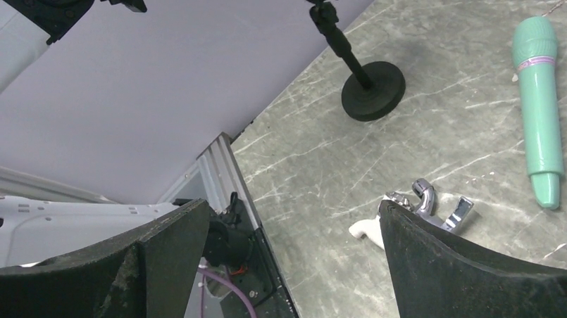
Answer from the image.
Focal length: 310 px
Would the left arm have the shorter reach to the green toy microphone, if arms stood at the photo's left and right edges?
no

If the image were rotated 180 degrees, which side would the green toy microphone be on, right or left?
left

Pulling the stand at (374, 88) toward the side edge of the photo it's farthest from: left or right?
left

If you covered the half of the photo that does show the part of the stand at (374, 88), which half would stay visible, left or right?
left

